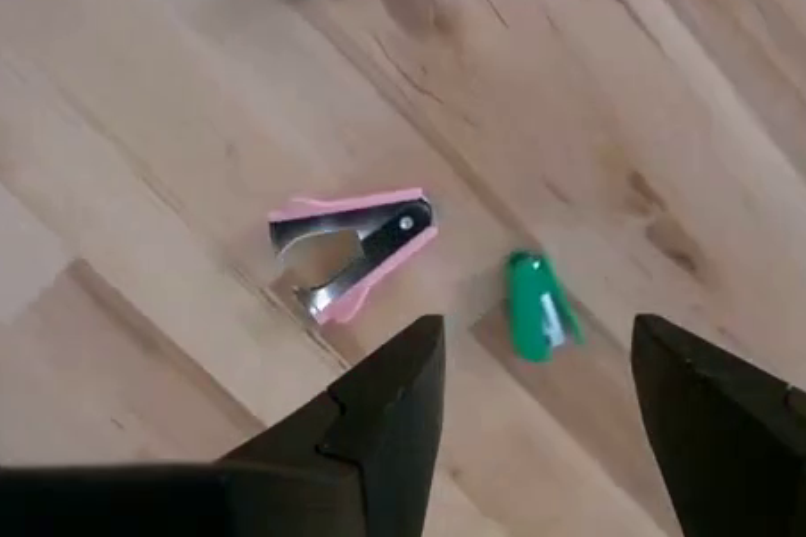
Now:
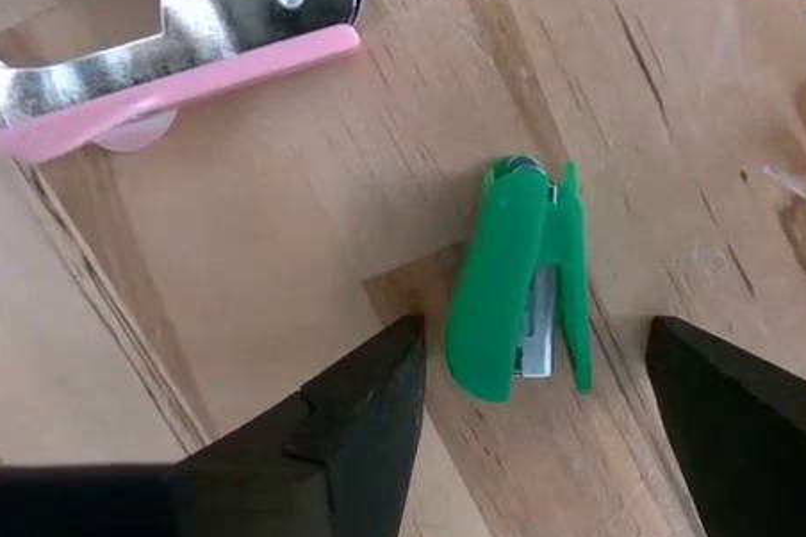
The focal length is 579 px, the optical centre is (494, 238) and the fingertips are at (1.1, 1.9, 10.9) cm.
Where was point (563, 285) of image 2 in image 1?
[556, 300]
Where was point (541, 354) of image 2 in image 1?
[557, 333]
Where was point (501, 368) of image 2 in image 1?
[543, 346]
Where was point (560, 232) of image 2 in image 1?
[547, 278]
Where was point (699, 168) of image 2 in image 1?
[599, 227]
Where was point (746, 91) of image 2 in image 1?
[607, 188]
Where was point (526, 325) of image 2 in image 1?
[546, 323]
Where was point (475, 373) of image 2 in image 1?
[532, 353]
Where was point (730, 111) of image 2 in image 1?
[603, 199]
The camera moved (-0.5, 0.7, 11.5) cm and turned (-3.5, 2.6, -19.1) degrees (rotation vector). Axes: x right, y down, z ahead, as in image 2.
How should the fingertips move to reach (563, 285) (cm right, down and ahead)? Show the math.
In image 1: (556, 300)
Lens distortion: small
Without the rotation = (556, 300) rotated by (3.5, -2.6, 19.1) degrees = (512, 277)
Parallax in x = 512 - 563 = -51 px
Pixels from centre = 512 - 494 = 18 px
Depth = (focal length * move right - pixels from centre * move ahead) / parallax = (579 * (-0.5) - 18 * 11.5) / (-51) = (-289.5 - 207) / (-51) = -496.5 / (-51) = 9.7 cm
Right of the camera = (x - centre x) * depth / focal length = (563 - 494) * 9.7 / 579 = 1.2 cm
Down from the camera = (y - centre y) * depth / focal length = (285 - 238) * 9.7 / 579 = 0.8 cm
From the fingertips = (right, down, depth) - fingertips = (1.2, 0.8, 9.7) - (1.1, 1.9, 10.9) = (0.1, -1.1, -1.2) cm
Would closing now pinch that exact spot? maybe
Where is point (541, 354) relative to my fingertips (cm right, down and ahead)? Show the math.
In image 1: (557, 333)
Lens distortion: small
Without the rotation = (557, 333) rotated by (3.5, -2.6, 19.1) degrees = (502, 308)
Parallax in y = 308 - 354 = -46 px
Pixels from centre = 308 - 238 = 70 px
Depth = (focal length * move down - pixels from centre * move ahead) / parallax = (579 * 0.7 - 70 * 11.5) / (-46) = (405.3 - 805) / (-46) = -399.7 / (-46) = 8.7 cm
Right of the camera = (x - centre x) * depth / focal length = (541 - 494) * 8.7 / 579 = 0.7 cm
Down from the camera = (y - centre y) * depth / focal length = (354 - 238) * 8.7 / 579 = 1.7 cm
From the fingertips = (right, down, depth) - fingertips = (0.7, 1.7, 8.7) - (1.1, 1.9, 10.9) = (-0.4, -0.2, -2.2) cm
Would closing now pinch that exact spot? yes
